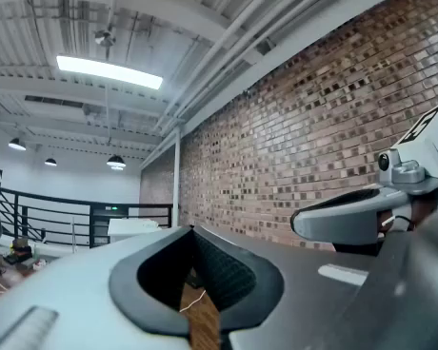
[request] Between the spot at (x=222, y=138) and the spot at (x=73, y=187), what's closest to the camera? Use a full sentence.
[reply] The nearer to the camera, of the spot at (x=222, y=138) and the spot at (x=73, y=187), is the spot at (x=222, y=138).
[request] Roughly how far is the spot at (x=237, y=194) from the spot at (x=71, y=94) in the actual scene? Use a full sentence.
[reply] The actual distance between the spot at (x=237, y=194) and the spot at (x=71, y=94) is close to 3.02 m.
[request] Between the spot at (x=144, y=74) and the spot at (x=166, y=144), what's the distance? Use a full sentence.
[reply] The distance separating the spot at (x=144, y=74) and the spot at (x=166, y=144) is roughly 2.72 m.
